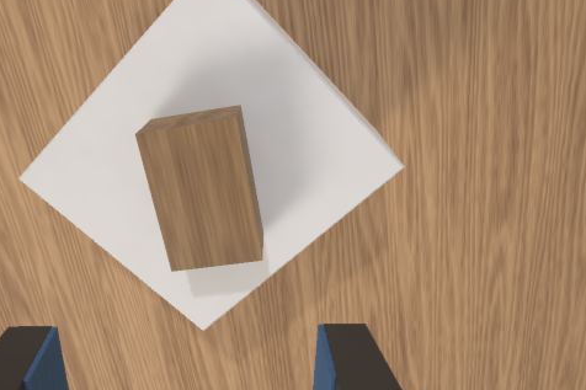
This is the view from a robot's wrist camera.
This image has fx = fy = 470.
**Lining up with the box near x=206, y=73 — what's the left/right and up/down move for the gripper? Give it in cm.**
0.0 cm right and 4.9 cm up

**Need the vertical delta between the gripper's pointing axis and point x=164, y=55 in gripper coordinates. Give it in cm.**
5.5 cm up

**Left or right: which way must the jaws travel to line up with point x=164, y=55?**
Left

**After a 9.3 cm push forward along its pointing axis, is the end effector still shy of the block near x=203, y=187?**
No

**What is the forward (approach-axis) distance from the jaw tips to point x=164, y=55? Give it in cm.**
About 8.2 cm

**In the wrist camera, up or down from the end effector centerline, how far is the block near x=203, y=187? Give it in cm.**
1.6 cm up

